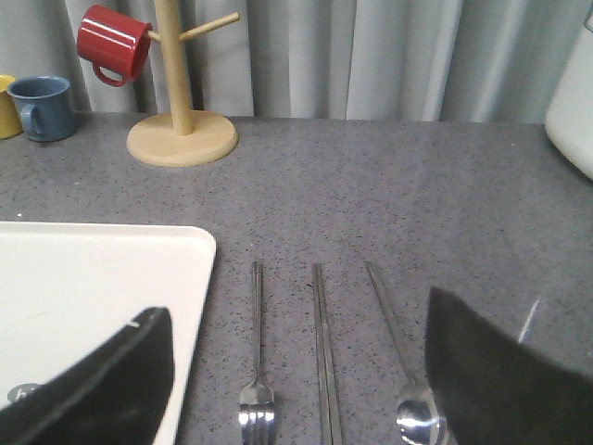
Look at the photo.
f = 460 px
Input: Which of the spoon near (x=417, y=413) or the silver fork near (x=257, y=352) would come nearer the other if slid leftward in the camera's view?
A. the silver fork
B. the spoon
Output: B
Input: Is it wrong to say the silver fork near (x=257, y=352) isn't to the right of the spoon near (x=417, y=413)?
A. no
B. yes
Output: A
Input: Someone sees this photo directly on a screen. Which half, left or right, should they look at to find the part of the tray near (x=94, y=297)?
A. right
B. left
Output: B
